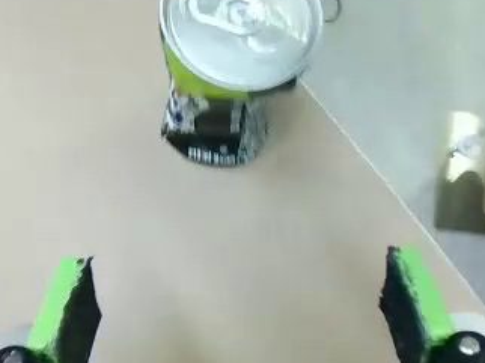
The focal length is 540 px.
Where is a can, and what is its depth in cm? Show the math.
Location: (240, 11)
Edges: (164, 53), (312, 53)
Apparent span = 312 - 164 = 148 px
Physical span ≈ 4.4 cm
Depth = focal length · physical span / apparent span = 540 · 4.4 / 148 = 16.1 cm
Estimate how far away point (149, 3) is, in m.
0.289
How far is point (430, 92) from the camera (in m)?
1.238
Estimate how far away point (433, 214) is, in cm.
113.0
